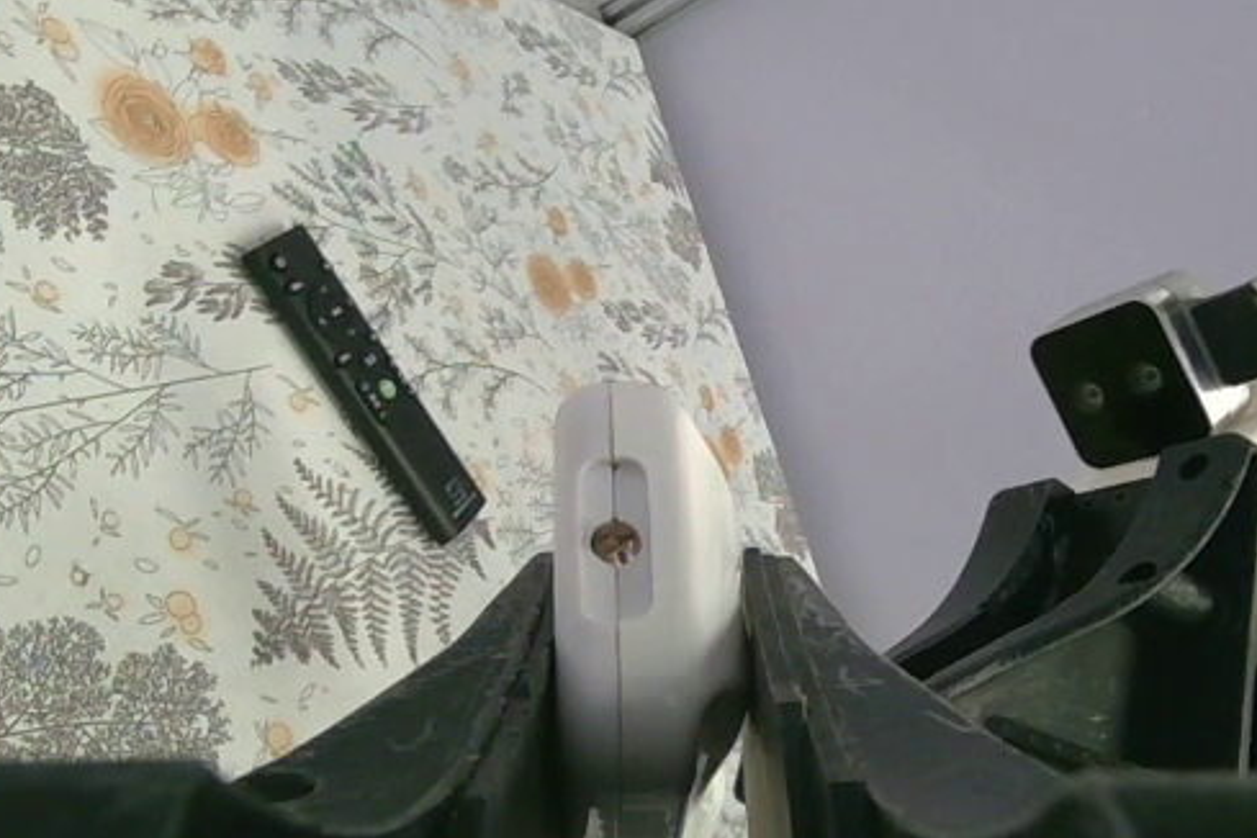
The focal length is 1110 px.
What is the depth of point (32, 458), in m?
0.36
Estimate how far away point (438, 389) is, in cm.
54.4
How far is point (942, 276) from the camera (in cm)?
83.0
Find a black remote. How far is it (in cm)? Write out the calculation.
Position in the image: (309, 299)
Edge pixels: (270, 242), (464, 530)
Apparent size = √((464 − 270)² + (530 − 242)²) = 347 px
True size ≈ 14.9 cm
Depth = focal length × true size ÷ apparent size = 1110 × 14.9 ÷ 347 = 47.7 cm
